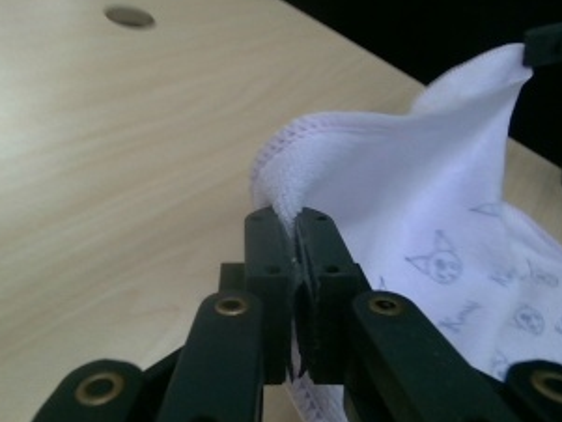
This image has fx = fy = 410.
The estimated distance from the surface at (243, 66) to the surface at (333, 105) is 9.6 cm.
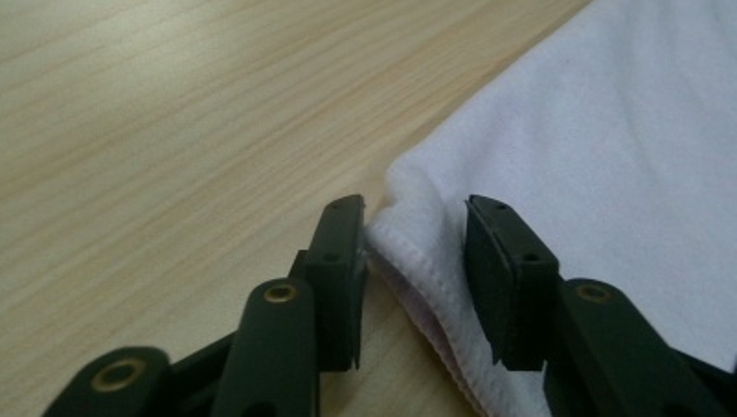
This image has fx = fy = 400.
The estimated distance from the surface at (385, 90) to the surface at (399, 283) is 8.2 cm.
